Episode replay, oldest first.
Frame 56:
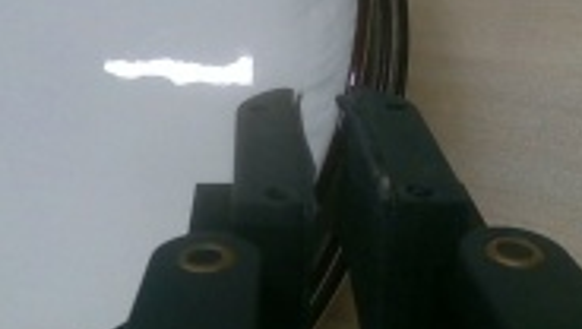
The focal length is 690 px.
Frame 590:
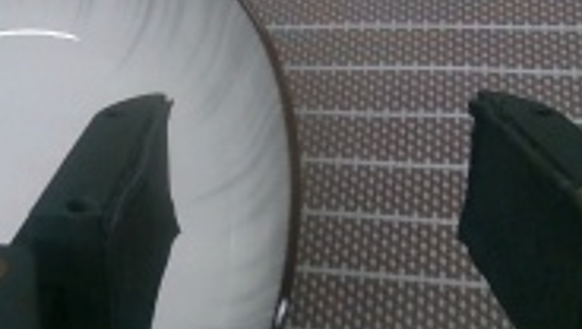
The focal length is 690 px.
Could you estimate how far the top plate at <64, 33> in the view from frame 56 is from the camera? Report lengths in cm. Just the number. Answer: 19.1
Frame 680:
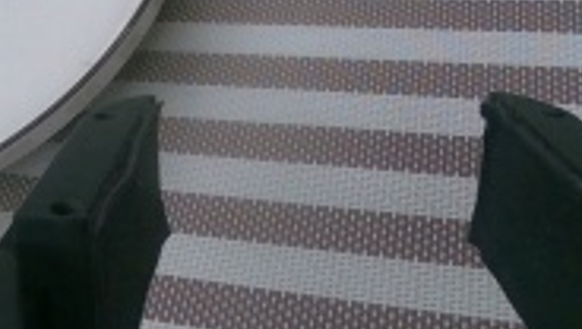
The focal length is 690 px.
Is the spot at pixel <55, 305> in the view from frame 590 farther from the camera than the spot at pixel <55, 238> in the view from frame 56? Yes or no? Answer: No
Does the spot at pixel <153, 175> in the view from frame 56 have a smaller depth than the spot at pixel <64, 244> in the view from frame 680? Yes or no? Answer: No
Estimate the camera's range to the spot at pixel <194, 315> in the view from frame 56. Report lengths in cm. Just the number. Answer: 6.3
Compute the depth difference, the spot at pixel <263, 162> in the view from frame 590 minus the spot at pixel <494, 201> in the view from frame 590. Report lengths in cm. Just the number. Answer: 4.0
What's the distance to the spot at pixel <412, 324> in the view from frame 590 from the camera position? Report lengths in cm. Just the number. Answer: 14.1
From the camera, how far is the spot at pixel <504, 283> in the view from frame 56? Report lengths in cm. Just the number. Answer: 6.7
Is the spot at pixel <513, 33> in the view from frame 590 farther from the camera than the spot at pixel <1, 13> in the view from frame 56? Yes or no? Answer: No
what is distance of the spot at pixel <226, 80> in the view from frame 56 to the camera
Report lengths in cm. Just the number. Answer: 16.8
